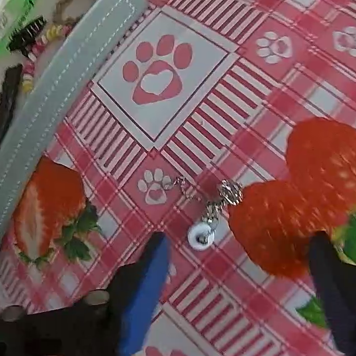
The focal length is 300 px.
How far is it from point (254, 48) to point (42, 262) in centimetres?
19.0

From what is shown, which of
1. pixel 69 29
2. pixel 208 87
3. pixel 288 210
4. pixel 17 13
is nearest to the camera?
pixel 288 210

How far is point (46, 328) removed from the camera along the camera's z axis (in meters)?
0.074

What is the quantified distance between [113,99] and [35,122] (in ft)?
0.178

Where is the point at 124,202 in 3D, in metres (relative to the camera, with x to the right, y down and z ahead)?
(-0.030, 0.013, 0.164)

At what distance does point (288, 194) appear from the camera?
0.418 feet

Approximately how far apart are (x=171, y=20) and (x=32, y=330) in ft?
0.573

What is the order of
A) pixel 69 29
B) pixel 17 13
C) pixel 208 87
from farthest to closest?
pixel 17 13, pixel 69 29, pixel 208 87

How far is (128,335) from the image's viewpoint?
0.073 m

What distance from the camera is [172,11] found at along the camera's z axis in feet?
0.565

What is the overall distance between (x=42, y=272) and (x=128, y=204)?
9.1cm

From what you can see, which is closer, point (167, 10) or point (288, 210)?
point (288, 210)

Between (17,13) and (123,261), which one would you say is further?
(17,13)

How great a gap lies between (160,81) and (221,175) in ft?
0.213

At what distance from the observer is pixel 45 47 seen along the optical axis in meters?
0.212

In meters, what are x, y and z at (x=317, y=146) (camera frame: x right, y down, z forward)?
(0.061, -0.014, 0.125)

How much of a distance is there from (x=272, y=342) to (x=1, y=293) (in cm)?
21.6

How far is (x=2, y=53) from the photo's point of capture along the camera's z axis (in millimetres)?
251

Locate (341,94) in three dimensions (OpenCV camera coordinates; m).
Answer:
(0.075, -0.039, 0.122)

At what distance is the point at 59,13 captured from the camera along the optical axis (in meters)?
0.215

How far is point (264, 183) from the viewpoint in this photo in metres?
0.133

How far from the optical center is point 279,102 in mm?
135
